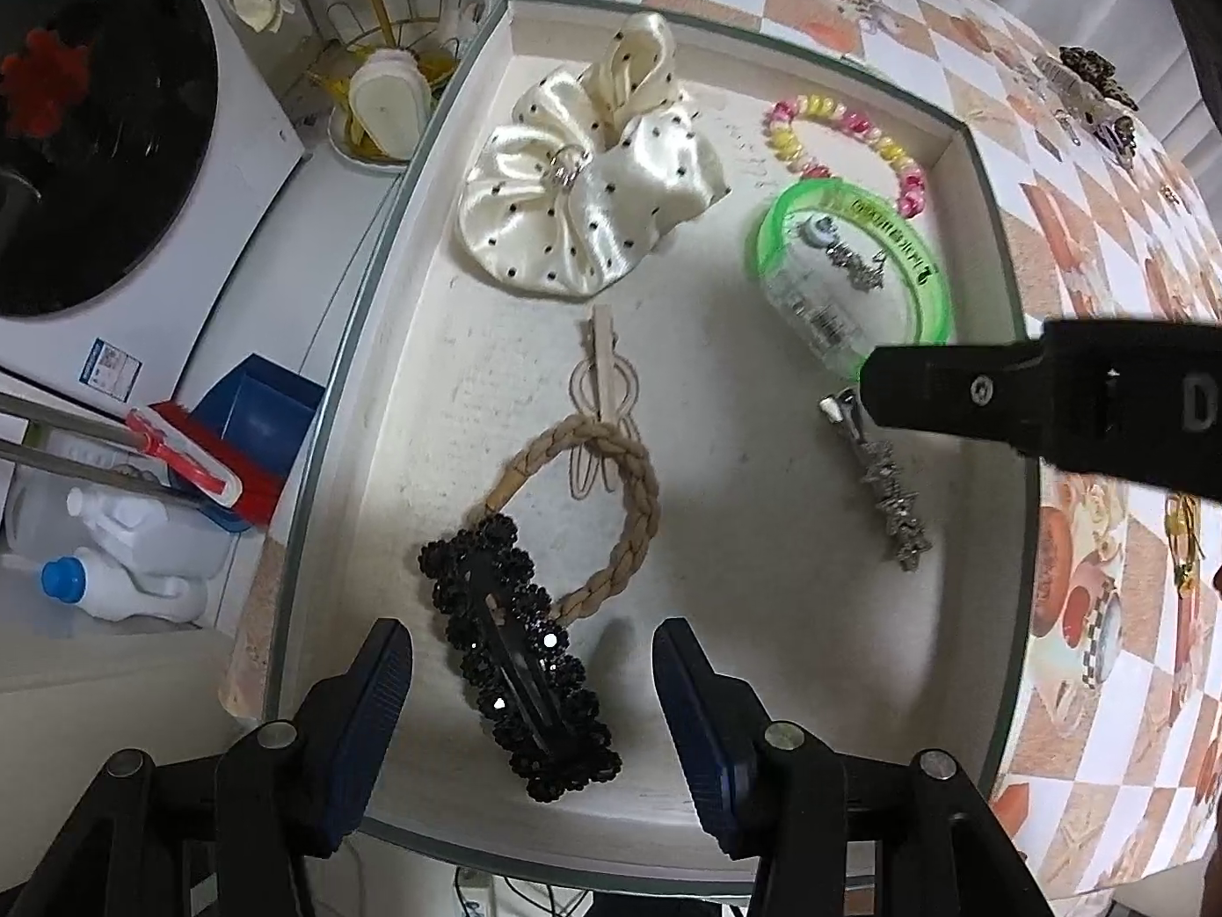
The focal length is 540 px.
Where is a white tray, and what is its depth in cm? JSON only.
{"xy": [889, 661], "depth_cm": 14.1}
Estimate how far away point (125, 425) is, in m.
0.660
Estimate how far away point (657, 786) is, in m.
0.140
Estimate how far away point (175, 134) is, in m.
0.511
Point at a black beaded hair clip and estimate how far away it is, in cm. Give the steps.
Position in the image: (533, 694)
Edges: (469, 683), (567, 639)
Span in pixels = sqrt((567 - 469)^2 + (683 - 639)^2) = 107 px
Actual span ≈ 2.8 cm
Depth = focal length * actual span / span in pixels = 540 * 2.8 / 107 = 14.1 cm
